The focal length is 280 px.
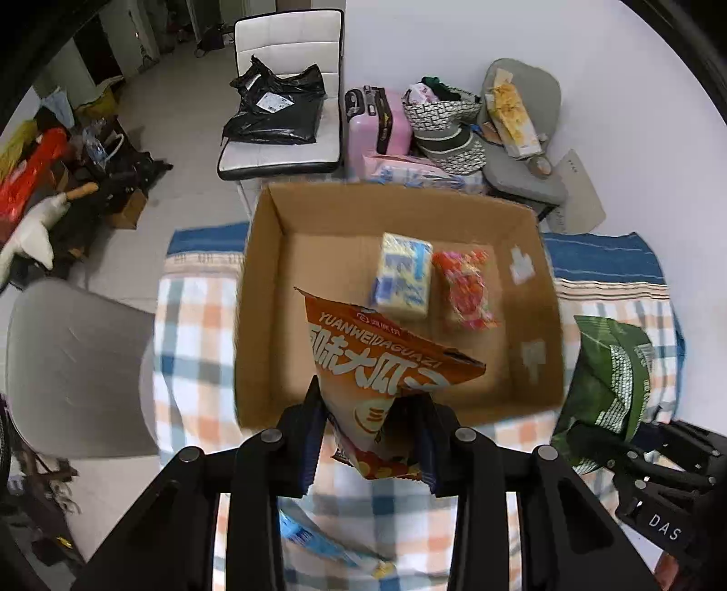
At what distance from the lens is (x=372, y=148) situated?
901mm

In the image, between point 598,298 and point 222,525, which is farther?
point 598,298

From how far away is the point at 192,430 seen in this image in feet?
0.928

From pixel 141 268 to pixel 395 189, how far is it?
1422mm

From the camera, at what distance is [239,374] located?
224 mm

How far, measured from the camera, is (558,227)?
98.2 centimetres

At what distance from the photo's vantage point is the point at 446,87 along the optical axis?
79.8 cm

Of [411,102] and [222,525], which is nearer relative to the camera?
[222,525]

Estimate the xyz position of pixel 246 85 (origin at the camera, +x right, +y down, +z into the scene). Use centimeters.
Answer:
(-43.2, -80.8, 70.0)

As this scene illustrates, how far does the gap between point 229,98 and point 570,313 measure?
2.345 m

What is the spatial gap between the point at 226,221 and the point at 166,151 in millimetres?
924

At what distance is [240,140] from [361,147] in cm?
44.1

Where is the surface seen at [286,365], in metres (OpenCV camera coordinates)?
(-0.096, 0.069, 0.325)

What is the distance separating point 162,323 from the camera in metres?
0.325

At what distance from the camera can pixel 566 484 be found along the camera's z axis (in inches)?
1.87

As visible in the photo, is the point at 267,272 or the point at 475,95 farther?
the point at 475,95

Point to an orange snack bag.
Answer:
(386,364)

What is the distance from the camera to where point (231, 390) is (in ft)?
1.013
